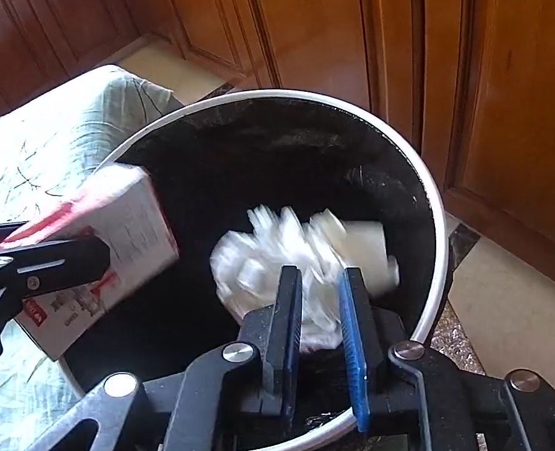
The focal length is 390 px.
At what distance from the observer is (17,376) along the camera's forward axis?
18.2cm

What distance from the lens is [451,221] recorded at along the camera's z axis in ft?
2.187

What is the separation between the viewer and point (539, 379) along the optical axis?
65 mm

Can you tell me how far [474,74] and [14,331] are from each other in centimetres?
53.2

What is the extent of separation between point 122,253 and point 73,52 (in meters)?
1.548

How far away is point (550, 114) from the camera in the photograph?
0.351m

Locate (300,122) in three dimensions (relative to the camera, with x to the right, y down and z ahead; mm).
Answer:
(13, -62, 224)

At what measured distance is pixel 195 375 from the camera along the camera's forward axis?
0.246 feet

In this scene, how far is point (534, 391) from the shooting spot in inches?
2.44

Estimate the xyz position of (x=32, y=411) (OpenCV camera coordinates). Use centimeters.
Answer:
(-13.9, 10.9, 16.6)

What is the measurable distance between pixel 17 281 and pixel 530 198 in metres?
0.576

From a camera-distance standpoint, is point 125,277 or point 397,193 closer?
point 125,277

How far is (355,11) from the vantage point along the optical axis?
48.1 centimetres

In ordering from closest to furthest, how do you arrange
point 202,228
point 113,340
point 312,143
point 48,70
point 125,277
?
point 125,277, point 113,340, point 312,143, point 202,228, point 48,70

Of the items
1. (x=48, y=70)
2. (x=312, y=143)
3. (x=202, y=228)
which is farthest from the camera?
(x=48, y=70)

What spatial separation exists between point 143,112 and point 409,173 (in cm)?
29.4

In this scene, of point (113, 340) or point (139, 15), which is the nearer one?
point (113, 340)

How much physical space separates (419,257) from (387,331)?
0.292ft

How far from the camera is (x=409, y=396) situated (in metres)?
0.071

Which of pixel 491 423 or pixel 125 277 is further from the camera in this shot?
pixel 125 277

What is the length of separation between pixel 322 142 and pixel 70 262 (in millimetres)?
157

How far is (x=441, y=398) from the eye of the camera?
6.5 centimetres

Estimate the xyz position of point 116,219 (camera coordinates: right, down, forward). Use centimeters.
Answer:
(-6.6, -0.1, 14.9)
